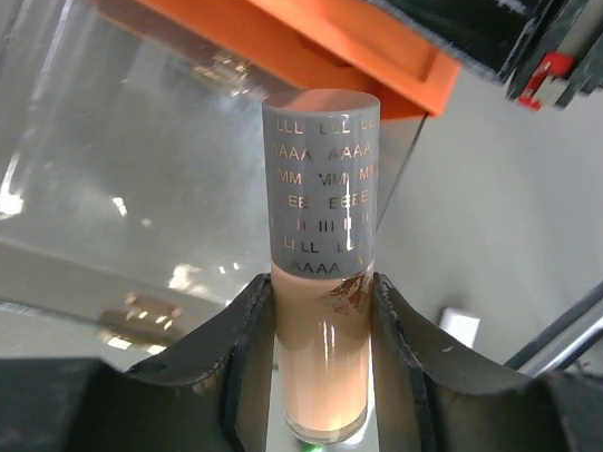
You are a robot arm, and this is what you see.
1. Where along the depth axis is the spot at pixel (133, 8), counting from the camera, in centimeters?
27.4 centimeters
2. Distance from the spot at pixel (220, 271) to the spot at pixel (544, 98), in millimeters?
243 millimeters
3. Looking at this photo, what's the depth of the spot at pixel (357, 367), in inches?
5.6 inches
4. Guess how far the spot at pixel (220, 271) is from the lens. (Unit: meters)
0.321 meters
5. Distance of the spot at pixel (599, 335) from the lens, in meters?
0.470 meters
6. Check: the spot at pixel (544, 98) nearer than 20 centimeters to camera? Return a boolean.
true
